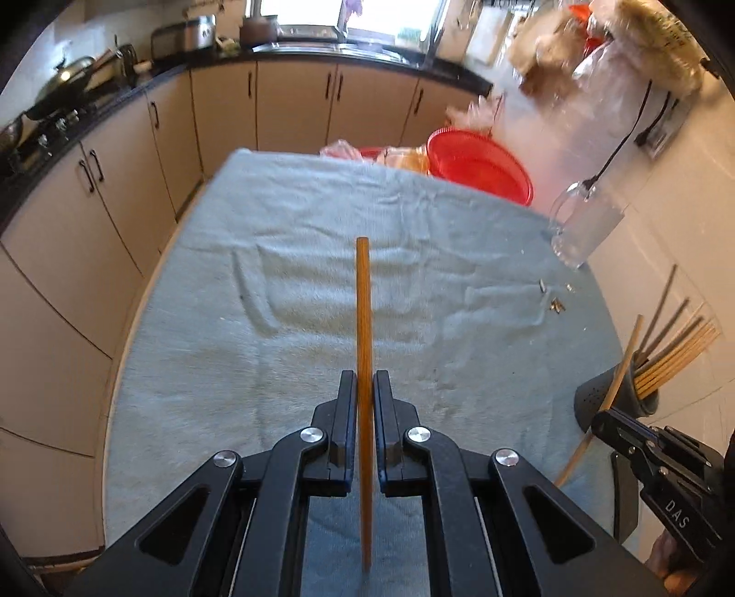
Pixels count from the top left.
Depth to pixel [242, 100], please. Answer: 98.9 cm
Roughly how much farther back than pixel [559, 316] is pixel [350, 66]? Answer: 55.5 cm
closest to cam between pixel [556, 350] and the towel near [285, 349]? Answer: the towel near [285, 349]
What's the camera's distance to pixel [466, 266]? Answer: 35.0 cm
